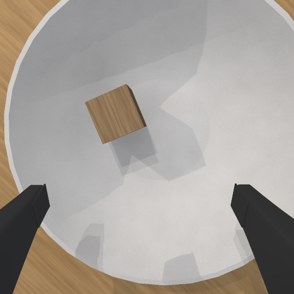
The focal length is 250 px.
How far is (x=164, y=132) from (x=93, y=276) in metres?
0.138

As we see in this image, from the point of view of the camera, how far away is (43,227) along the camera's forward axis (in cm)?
15.2

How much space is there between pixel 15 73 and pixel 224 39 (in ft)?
0.434

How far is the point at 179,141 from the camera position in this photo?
19.1cm

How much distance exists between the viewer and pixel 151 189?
0.195 meters

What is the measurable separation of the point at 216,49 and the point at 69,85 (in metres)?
0.105

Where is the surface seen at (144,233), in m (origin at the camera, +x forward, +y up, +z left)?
(0.178, -0.063, 0.001)

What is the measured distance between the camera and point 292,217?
0.143 meters

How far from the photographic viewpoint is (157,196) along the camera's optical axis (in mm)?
194

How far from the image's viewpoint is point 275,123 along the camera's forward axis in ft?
0.533

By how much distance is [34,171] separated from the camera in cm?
16.1

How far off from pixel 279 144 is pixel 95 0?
5.71 inches

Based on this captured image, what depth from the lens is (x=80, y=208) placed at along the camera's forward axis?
174mm

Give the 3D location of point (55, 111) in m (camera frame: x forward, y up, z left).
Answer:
(0.173, 0.025, 0.065)
